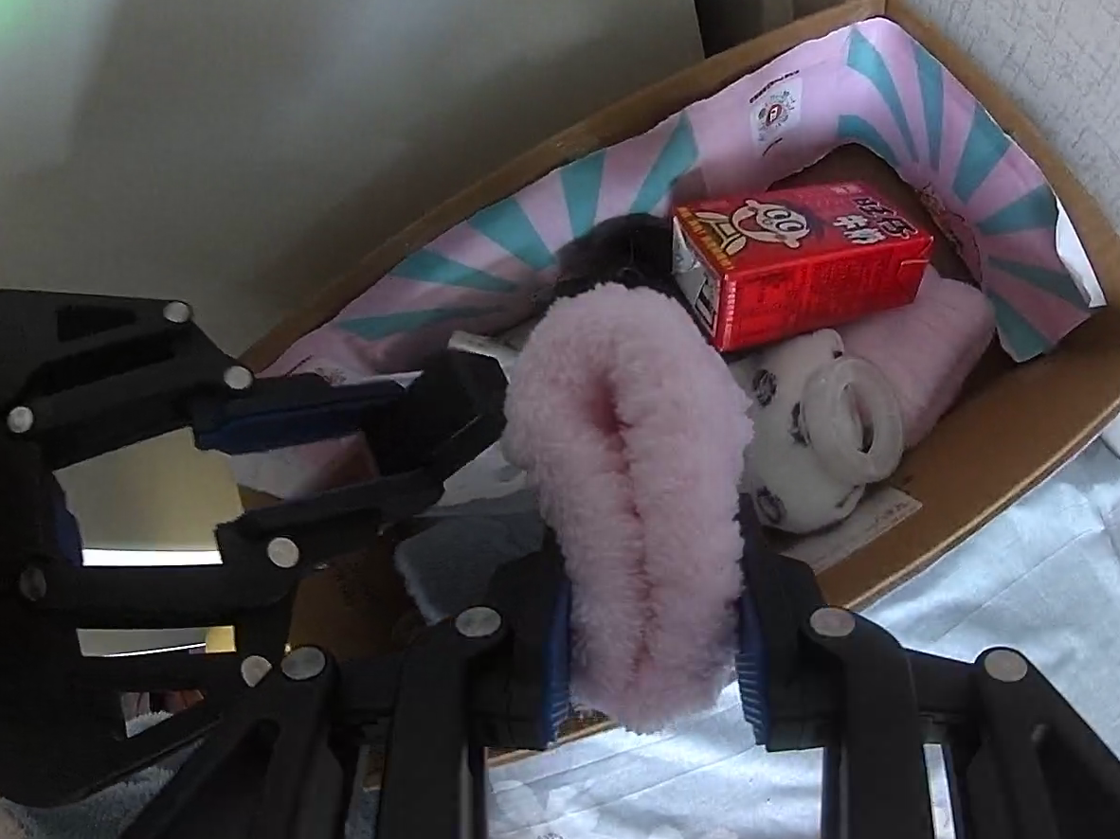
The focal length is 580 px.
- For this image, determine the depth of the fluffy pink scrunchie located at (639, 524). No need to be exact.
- 9 cm
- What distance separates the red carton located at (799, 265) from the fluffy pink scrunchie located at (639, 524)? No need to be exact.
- 11 cm
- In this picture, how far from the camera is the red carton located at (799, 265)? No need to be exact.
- 18 cm
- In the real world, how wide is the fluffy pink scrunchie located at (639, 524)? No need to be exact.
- 3 cm
